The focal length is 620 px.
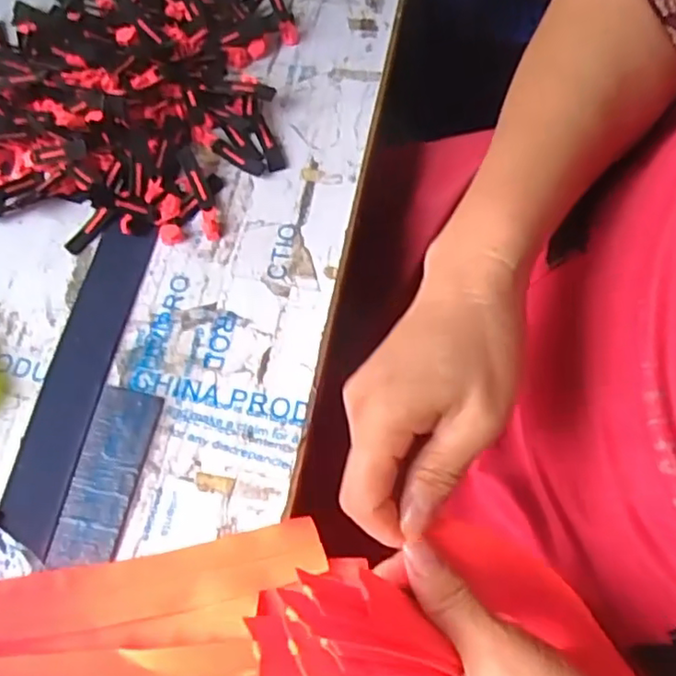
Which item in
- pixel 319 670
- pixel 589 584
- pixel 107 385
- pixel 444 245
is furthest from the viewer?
pixel 107 385

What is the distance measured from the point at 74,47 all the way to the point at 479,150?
1.015 feet

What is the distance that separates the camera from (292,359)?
38.4 cm

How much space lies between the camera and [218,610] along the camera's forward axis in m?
0.323

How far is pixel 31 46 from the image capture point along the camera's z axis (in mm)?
437

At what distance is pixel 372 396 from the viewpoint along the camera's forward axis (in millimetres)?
265

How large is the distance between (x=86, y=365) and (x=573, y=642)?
0.320 metres

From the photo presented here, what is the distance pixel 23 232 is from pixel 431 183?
0.310 m

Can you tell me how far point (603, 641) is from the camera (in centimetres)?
32.8

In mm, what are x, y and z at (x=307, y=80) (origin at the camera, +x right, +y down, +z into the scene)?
(-24, -194, 467)

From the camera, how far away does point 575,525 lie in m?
0.329

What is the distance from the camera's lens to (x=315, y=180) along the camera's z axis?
43.6 cm

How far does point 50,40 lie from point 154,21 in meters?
0.079

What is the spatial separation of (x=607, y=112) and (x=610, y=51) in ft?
0.096

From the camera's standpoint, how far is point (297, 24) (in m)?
0.486

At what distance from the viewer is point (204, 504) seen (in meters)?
0.352

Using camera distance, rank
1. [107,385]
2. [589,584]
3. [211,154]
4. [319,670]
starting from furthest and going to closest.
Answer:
[211,154]
[107,385]
[589,584]
[319,670]

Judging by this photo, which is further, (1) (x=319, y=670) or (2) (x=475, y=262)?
(2) (x=475, y=262)

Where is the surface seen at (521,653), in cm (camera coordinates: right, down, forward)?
(6.7, 11.6, 23.2)

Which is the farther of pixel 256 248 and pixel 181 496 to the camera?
pixel 256 248

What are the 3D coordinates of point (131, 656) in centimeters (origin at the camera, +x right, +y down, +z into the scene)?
(-10.3, 15.9, 30.5)

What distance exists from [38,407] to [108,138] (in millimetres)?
190

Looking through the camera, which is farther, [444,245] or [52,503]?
[52,503]
